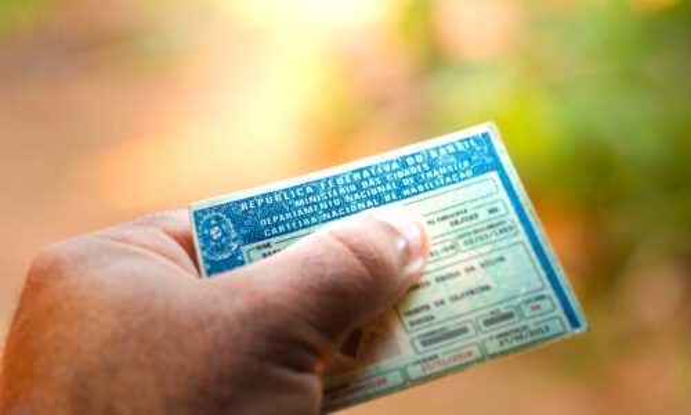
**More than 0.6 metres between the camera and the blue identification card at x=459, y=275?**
no

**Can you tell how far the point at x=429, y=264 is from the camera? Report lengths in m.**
~0.274 metres

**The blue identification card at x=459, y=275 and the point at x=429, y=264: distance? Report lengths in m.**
~0.008 metres

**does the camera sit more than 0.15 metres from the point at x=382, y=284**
yes

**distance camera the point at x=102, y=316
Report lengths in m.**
~0.253 metres

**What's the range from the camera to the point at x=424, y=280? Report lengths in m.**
~0.272 metres

